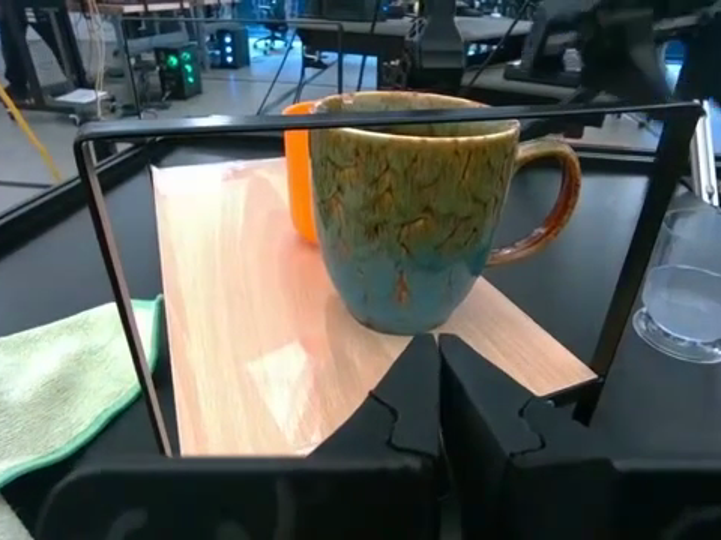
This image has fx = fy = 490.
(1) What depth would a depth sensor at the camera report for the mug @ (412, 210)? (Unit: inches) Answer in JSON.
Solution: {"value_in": 8.4}
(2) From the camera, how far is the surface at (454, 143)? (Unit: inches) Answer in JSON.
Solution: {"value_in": 7.9}
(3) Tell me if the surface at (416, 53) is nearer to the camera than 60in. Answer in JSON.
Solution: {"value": true}
